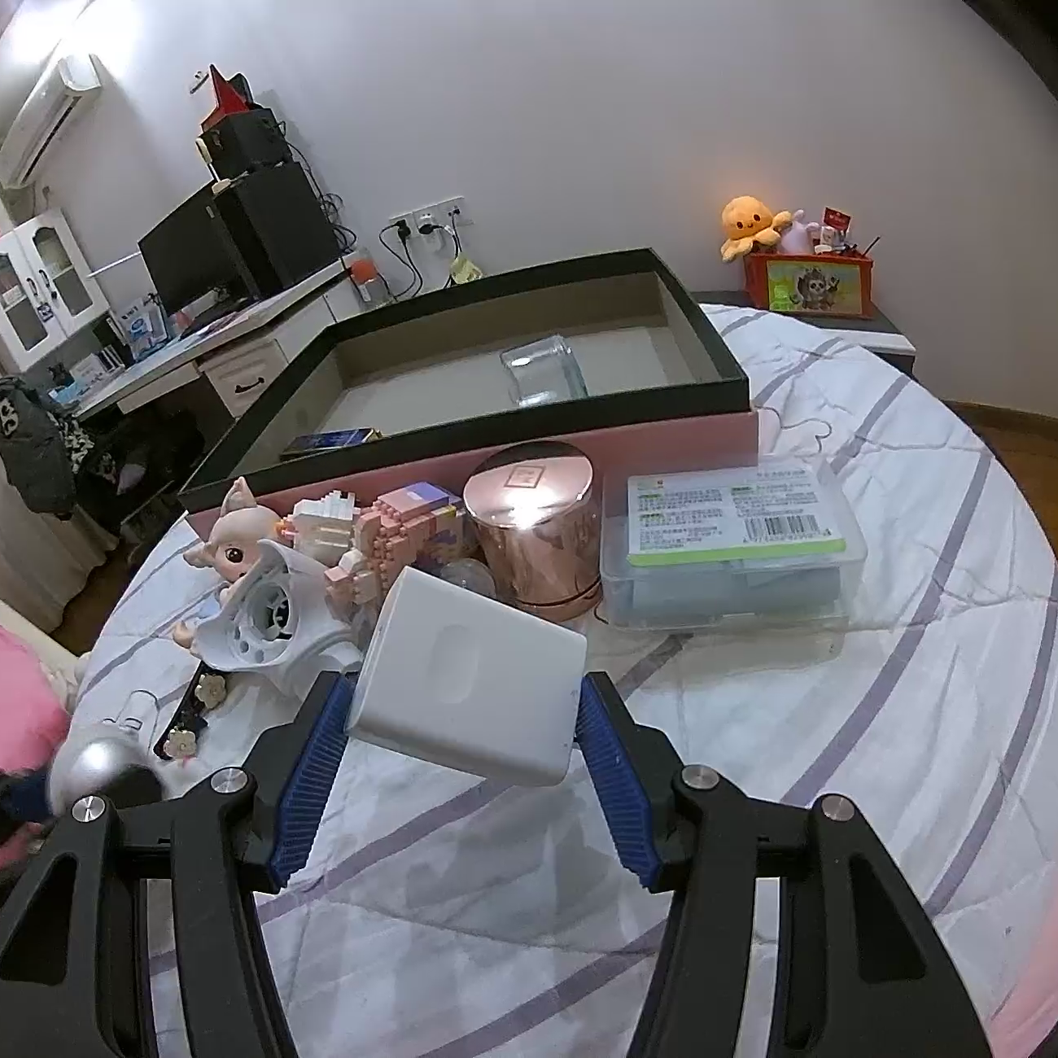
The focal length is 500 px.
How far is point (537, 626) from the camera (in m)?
0.116
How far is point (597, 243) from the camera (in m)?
1.138
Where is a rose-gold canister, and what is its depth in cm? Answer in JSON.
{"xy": [535, 522], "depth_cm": 15.5}
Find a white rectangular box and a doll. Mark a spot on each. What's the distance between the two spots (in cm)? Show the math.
White rectangular box: at (470, 688), depth: about 10.3 cm
Doll: at (238, 546), depth: about 20.6 cm
Offset in the image plane: about 10.5 cm
Depth offset = 20.6 - 10.3 = 10.3 cm
Distance = sqrt(offset in the image plane^2 + depth offset^2) = sqrt(10.5^2 + 10.3^2) = 14.7 cm
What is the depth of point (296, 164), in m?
1.075
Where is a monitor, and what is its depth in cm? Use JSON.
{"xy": [202, 245], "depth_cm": 128.7}
